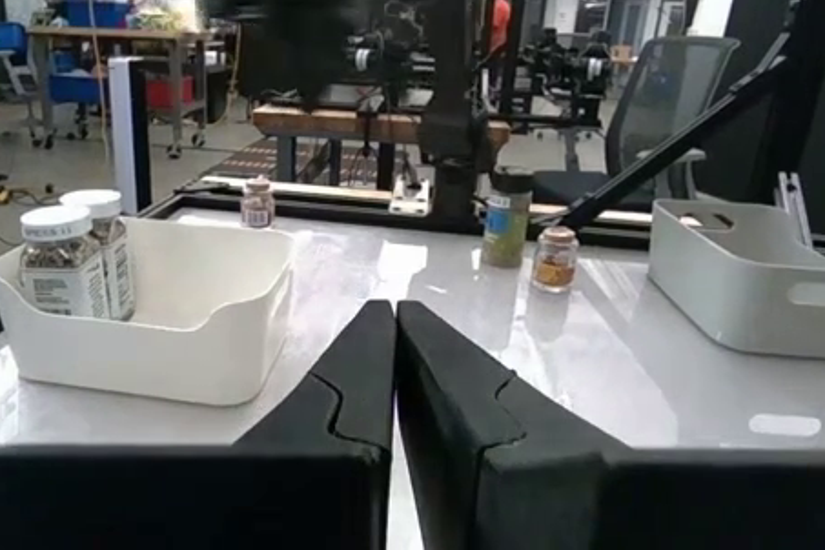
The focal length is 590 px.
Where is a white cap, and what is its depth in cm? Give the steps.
Pixel: (55, 223)
Edge pixels: (23, 228), (89, 217)
Span in pixels = √((89 − 23)² + (228 − 217)²) = 67 px
Real span ≈ 4.3 cm
Depth = focal length × real span ÷ span in pixels = 590 × 4.3 ÷ 67 = 37.9 cm
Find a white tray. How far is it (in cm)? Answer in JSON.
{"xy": [192, 350], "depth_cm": 36.7}
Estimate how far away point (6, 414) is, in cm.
37.0
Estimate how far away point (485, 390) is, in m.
0.069
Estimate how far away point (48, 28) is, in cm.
435.0
